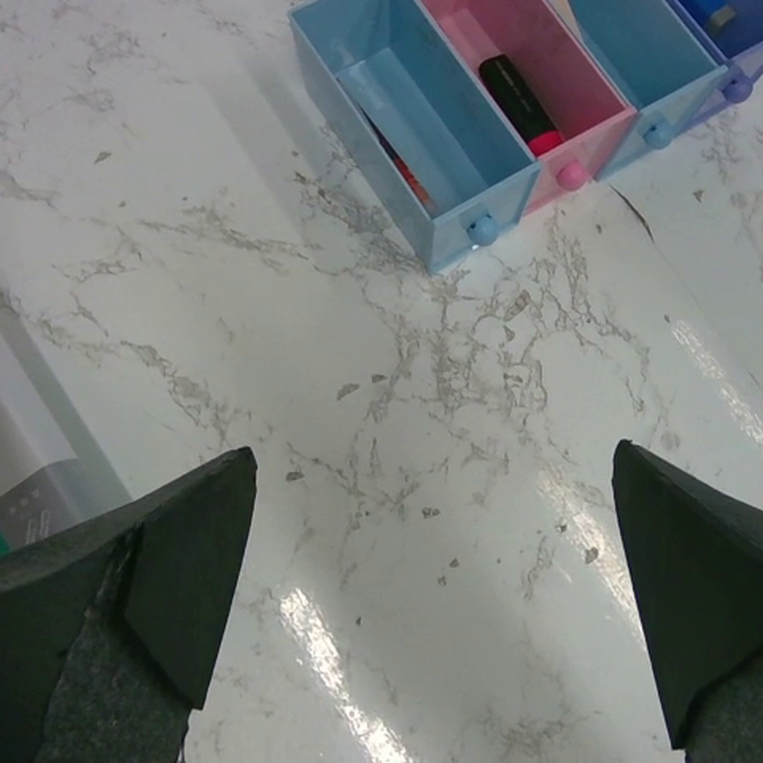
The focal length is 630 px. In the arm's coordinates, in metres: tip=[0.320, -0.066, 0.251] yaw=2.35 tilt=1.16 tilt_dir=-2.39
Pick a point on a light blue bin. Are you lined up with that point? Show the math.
Light blue bin: at (374, 56)
Where the gripper would land if lowered straight down: (408, 521)
Error right in the picture ≈ -0.029 m
Error up in the picture ≈ 0.325 m
Picture right, in the arm's axes = (cos(yaw), sin(yaw)) = (cos(2.35), sin(2.35)) = (-0.703, 0.711)
Picture up, in the arm's axes = (-sin(yaw), cos(yaw)) = (-0.711, -0.703)
Move = error right × picture right + error up × picture up = -0.029 × (-0.703, 0.711) + 0.325 × (-0.711, -0.703) = (-0.211, -0.249) m
Goal = tip + move = (0.320, -0.066) + (-0.211, -0.249) = (0.109, -0.315) m
Length of the move = √((-0.211)² + (-0.249)²) = 0.326 m
Lined up (within 0.02 m)? 0.326 ≥ 0.02, so no
